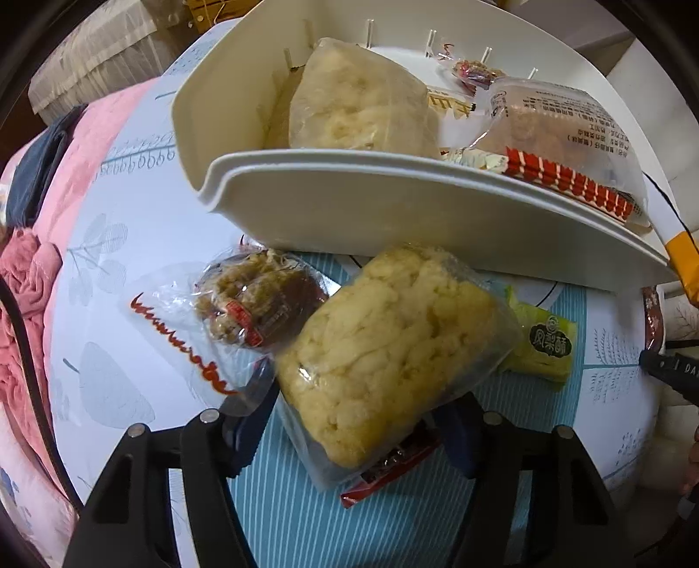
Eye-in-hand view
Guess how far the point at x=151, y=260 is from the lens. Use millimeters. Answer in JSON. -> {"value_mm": 138}
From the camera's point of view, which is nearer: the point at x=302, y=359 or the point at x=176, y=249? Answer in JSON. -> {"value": "point at x=302, y=359"}
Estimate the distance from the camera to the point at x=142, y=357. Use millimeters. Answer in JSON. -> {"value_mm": 127}
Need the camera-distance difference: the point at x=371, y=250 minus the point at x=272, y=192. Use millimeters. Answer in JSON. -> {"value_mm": 53}
